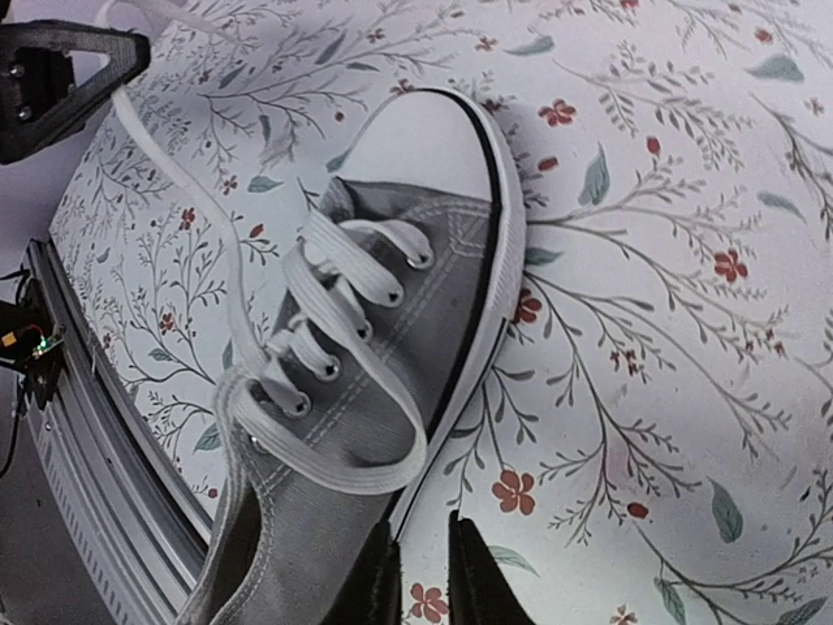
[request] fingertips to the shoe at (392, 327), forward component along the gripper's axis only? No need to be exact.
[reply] 7 centimeters
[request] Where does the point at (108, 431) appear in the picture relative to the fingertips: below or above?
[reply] above
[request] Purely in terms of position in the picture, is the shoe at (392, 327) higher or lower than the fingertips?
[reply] higher
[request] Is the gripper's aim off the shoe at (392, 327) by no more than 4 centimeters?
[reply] yep
